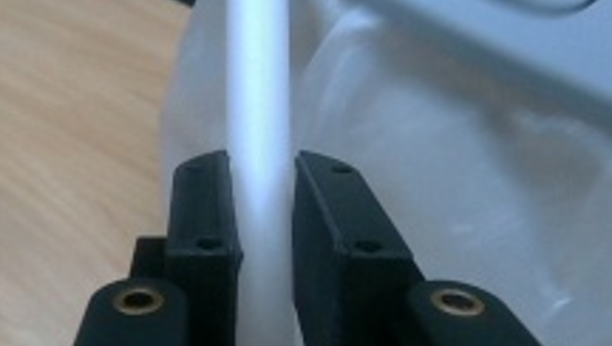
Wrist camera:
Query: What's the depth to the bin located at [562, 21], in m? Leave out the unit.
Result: 0.116
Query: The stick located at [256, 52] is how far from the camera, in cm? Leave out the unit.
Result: 10.5
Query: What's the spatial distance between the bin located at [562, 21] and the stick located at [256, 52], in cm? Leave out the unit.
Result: 5.4
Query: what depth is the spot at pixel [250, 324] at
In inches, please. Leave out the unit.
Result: 3.9
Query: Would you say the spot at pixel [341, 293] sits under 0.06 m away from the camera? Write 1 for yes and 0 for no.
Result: 0
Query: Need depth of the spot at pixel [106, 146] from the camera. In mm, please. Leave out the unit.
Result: 419
